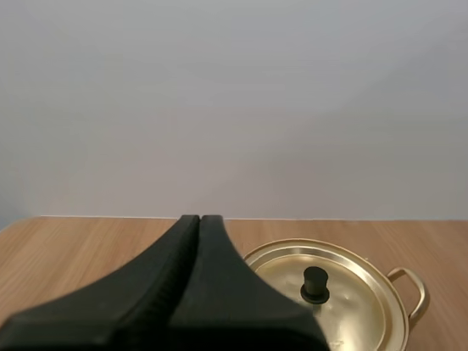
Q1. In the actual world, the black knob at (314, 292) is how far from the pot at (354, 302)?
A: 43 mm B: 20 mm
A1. A: 43 mm

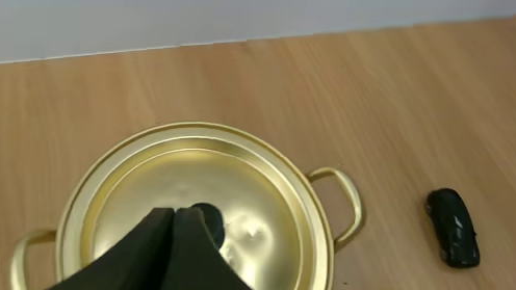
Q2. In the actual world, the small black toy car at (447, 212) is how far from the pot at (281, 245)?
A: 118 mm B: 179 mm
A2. B: 179 mm

